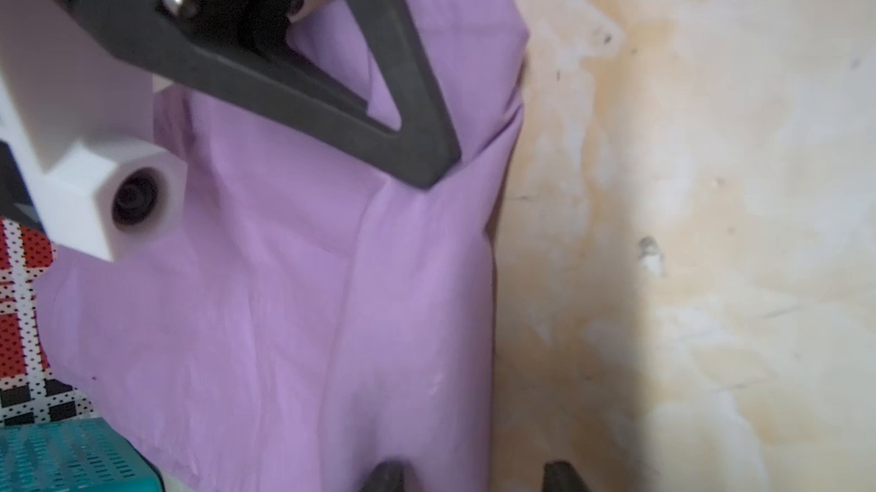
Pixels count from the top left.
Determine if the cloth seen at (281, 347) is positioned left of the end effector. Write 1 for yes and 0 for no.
1
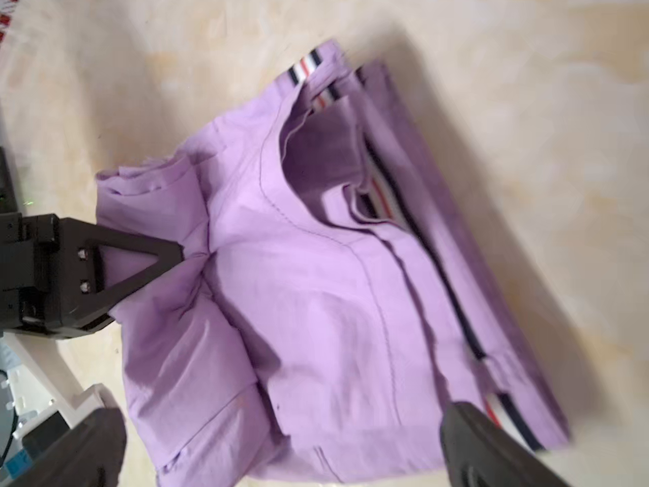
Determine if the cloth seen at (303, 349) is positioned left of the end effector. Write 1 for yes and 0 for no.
0
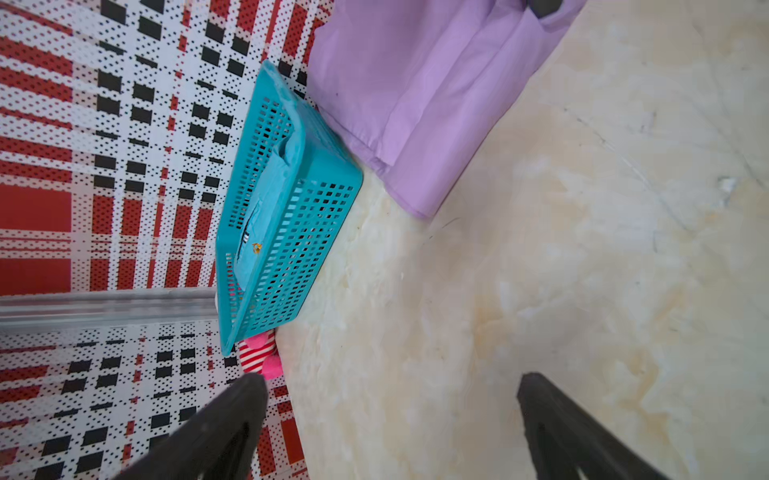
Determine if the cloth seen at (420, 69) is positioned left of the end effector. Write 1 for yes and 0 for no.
0
